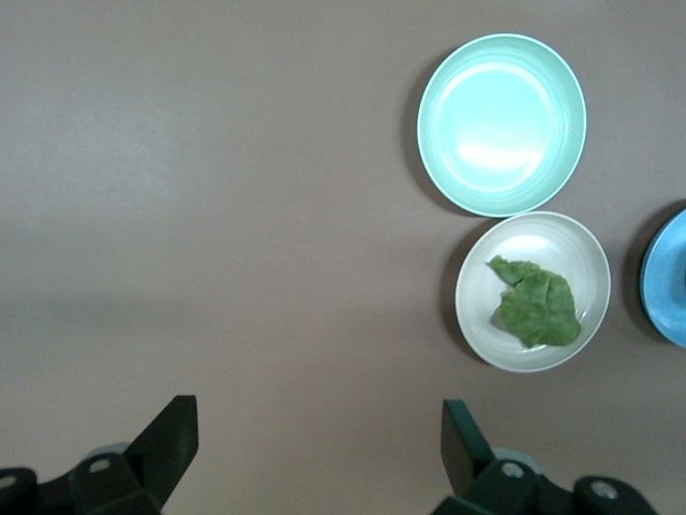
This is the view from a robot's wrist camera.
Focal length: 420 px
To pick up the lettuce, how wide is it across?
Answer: approximately 9.3cm
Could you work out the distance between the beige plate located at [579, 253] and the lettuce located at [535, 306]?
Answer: approximately 8.8cm
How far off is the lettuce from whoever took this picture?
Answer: approximately 50.0cm
